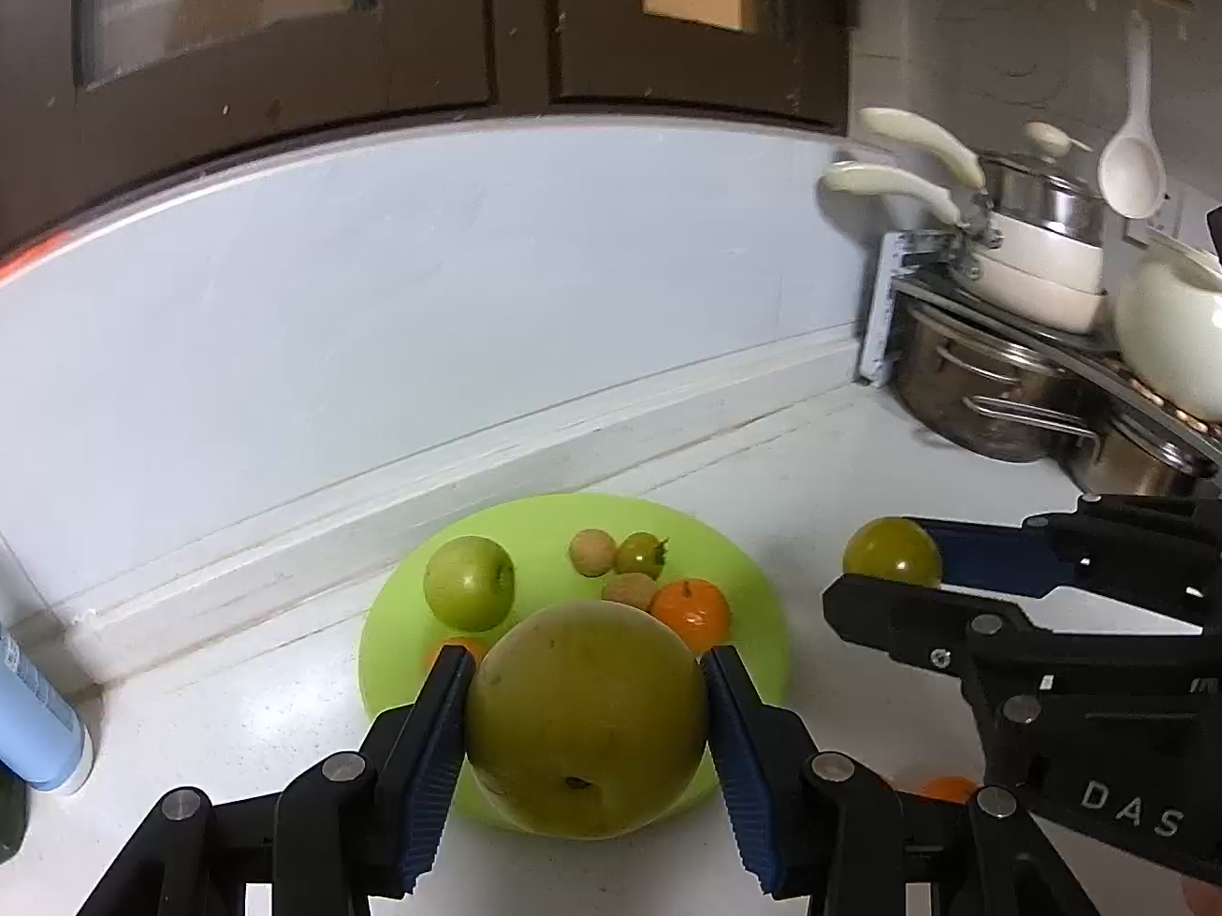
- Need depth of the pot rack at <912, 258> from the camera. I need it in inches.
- 18.2 in
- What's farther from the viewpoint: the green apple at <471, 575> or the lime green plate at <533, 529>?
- the lime green plate
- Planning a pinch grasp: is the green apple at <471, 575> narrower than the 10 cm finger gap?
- yes
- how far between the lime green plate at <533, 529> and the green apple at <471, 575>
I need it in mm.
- 82 mm
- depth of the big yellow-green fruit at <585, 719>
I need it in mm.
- 92 mm
